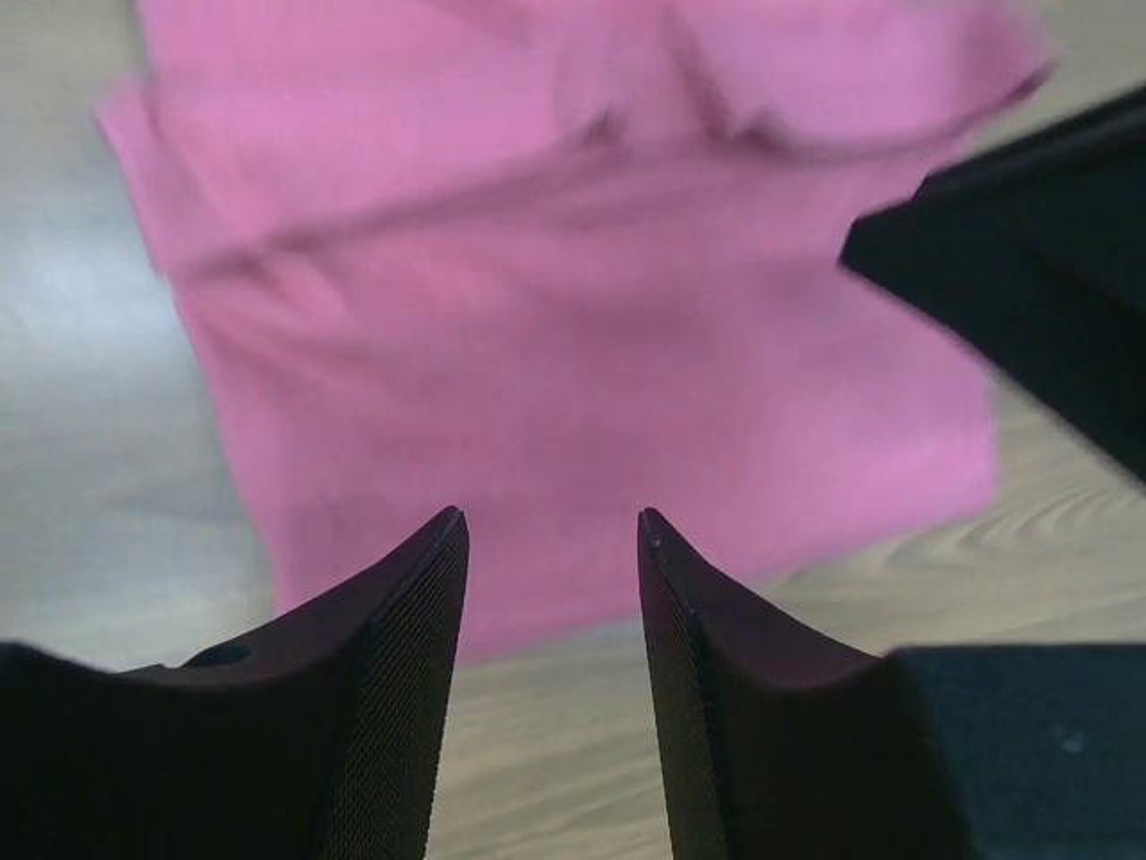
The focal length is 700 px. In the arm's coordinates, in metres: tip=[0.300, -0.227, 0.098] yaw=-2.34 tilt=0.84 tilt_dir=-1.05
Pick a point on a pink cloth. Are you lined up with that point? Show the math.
Pink cloth: at (495, 255)
Spot straight below the gripper: (489, 470)
Offset right in the image ~ 0.002 m
Offset up in the image ~ 0.066 m
Image right, in the arm's axes = (cos(yaw), sin(yaw)) = (cos(-2.34), sin(-2.34)) = (-0.696, -0.718)
Image up, in the arm's axes = (-sin(yaw), cos(yaw)) = (0.718, -0.696)
Move = offset right * image right + offset up * image up = 0.002 * (-0.696, -0.718) + 0.066 * (0.718, -0.696) = (0.046, -0.047) m
New position = tip + move = (0.300, -0.227) + (0.046, -0.047) = (0.346, -0.274) m
Length of the move = sqrt(0.046**2 + (-0.047)**2) = 0.066 m
Lined up (within 0.02 m)? 0.066 >= 0.02, so no
